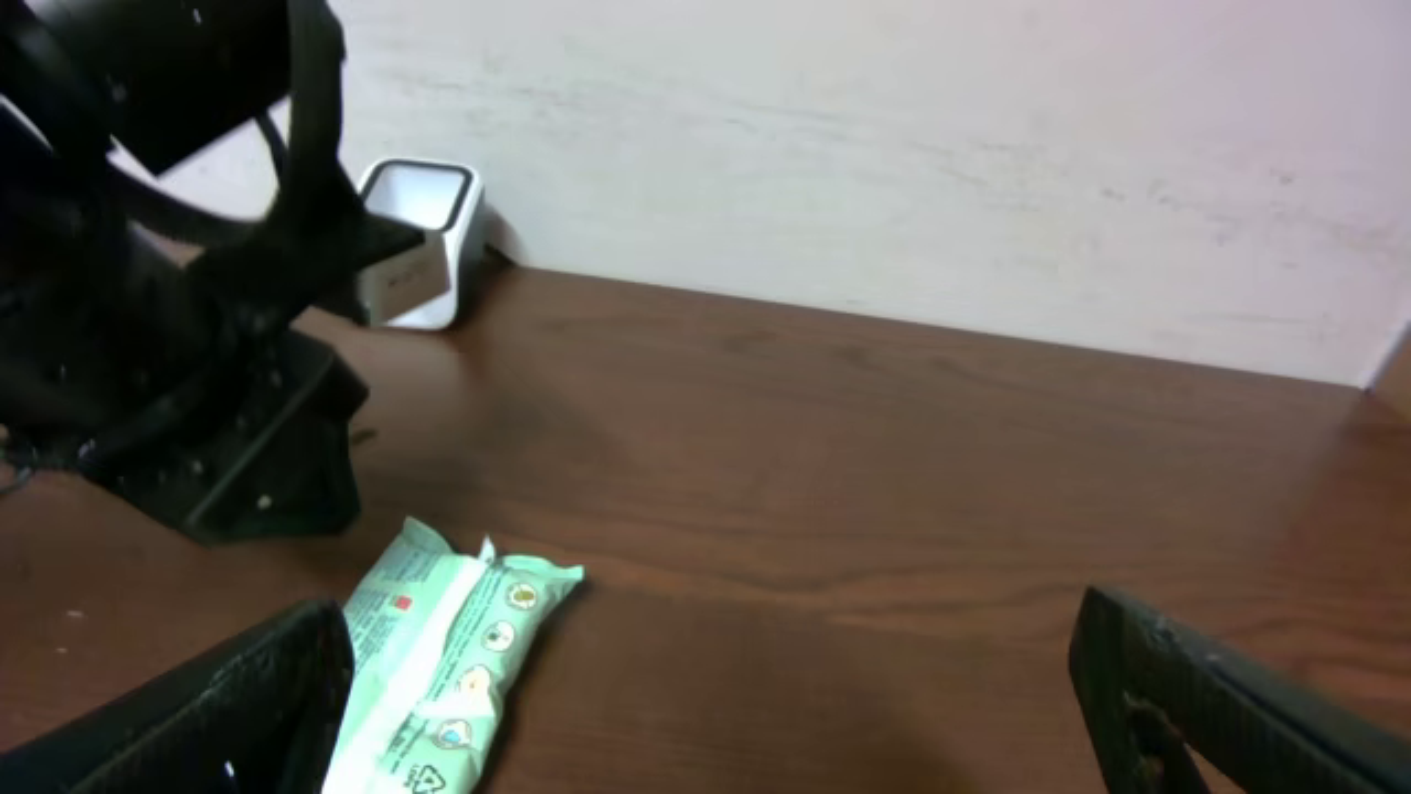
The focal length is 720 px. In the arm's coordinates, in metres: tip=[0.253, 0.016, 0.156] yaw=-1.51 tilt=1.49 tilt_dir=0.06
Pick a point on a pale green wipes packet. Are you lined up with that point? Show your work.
Pale green wipes packet: at (448, 609)
Spot straight below the gripper: below the image
Offset right in the image ≈ -0.082 m
Offset up in the image ≈ 0.124 m
Image right, in the arm's axes = (cos(yaw), sin(yaw)) = (cos(-1.51), sin(-1.51)) = (0.061, -0.998)
Image up, in the arm's axes = (-sin(yaw), cos(yaw)) = (0.998, 0.061)
Move = offset right × image right + offset up × image up = -0.082 × (0.061, -0.998) + 0.124 × (0.998, 0.061) = (0.119, 0.089) m
Target = tip + move = (0.253, 0.016) + (0.119, 0.089) = (0.372, 0.105) m
Length of the move = √(0.119² + 0.089²) = 0.149 m
Lined up (within 0.02 m)? 0.149 ≥ 0.02, so no
